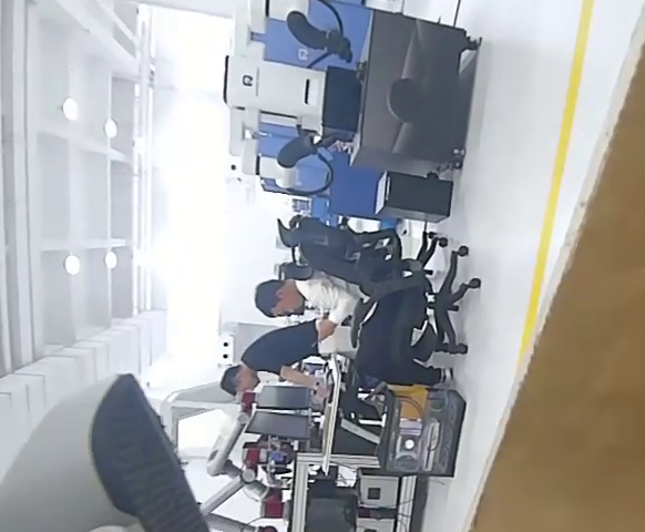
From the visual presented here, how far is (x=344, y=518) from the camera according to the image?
3.531 m

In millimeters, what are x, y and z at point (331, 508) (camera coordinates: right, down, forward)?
(35, 1695, 3558)

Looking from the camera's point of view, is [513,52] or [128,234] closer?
[513,52]

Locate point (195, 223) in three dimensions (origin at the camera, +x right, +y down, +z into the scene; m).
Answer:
(-1.619, -0.515, 7.533)

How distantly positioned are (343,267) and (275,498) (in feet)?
6.702

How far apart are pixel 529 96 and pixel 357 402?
191.2cm

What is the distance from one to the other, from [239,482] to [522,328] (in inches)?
96.12

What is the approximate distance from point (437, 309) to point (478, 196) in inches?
26.60

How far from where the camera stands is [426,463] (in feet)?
9.189

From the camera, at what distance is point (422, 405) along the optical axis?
2.829 meters

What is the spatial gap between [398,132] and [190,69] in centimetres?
477.5

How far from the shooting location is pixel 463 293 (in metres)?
2.830

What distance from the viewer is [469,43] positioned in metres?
3.431

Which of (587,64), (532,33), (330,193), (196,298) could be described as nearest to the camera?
(587,64)

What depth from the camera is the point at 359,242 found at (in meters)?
3.542

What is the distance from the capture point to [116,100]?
776.9 cm

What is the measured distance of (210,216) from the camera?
7468 mm

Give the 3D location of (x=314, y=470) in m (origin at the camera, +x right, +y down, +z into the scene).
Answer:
(-0.079, 1.352, 3.435)

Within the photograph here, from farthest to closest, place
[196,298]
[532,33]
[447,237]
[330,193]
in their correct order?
[196,298], [330,193], [447,237], [532,33]

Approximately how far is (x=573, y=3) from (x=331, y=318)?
1.854 metres

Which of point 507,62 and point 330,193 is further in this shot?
point 330,193

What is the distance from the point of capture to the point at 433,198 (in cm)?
366.4
